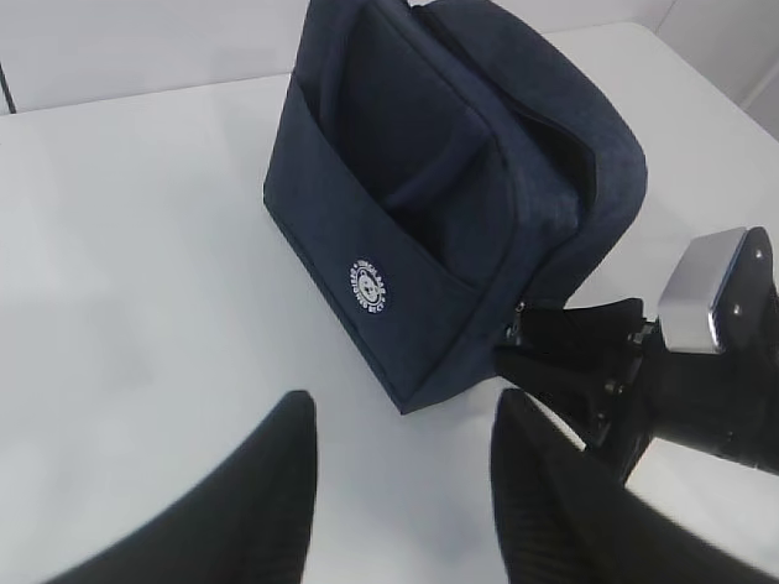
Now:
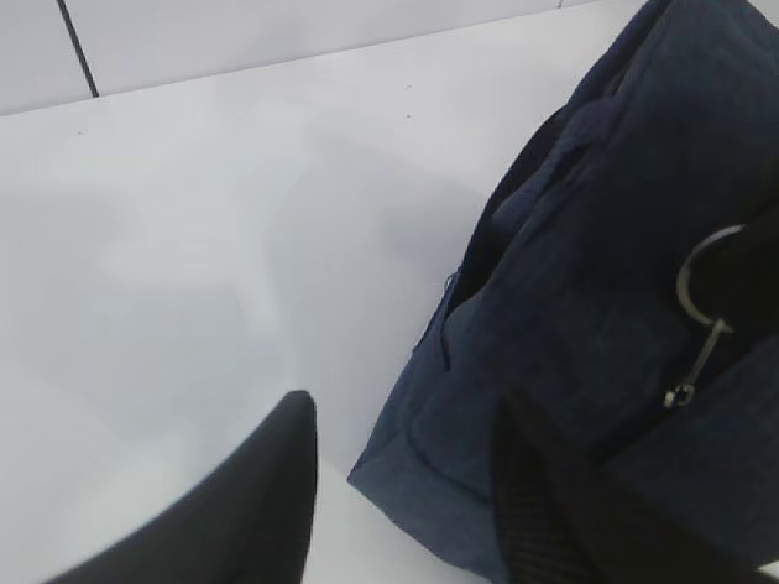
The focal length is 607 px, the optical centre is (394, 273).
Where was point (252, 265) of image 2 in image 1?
[161, 254]
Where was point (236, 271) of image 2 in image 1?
[147, 258]
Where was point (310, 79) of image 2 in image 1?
[211, 100]
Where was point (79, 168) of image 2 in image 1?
[2, 171]
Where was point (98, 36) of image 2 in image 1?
[20, 57]
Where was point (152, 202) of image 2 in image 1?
[70, 201]
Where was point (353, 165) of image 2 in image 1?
[248, 173]
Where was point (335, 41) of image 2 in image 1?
[233, 69]
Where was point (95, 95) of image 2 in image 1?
[14, 108]
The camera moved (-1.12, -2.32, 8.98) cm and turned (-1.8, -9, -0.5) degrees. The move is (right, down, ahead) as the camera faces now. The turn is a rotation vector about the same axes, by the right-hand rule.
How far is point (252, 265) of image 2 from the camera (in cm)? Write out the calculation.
In image 1: (161, 254)
Lens distortion: small
With the camera's turn undone = (161, 254) rotated by (1.8, 9, 0.5) degrees = (265, 235)
Parallax in y = 235 - 265 = -30 px
Pixels from centre = 235 - 273 = -38 px
Depth = (focal length · move down - pixels from centre · move ahead) / parallax = (607 · (-2.32) - (-38) · 8.98) / (-30) = (-1408.24 - (-341.24)) / (-30) = -1067 / (-30) = 35.6 cm
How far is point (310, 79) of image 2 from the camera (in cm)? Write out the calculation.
In image 1: (211, 100)
Lens distortion: small
With the camera's turn undone = (211, 100) rotated by (1.8, 9, 0.5) degrees = (311, 84)
Parallax in y = 84 - 79 = 5 px, too small to triangulate
Estimated depth ≈ 44.5 cm
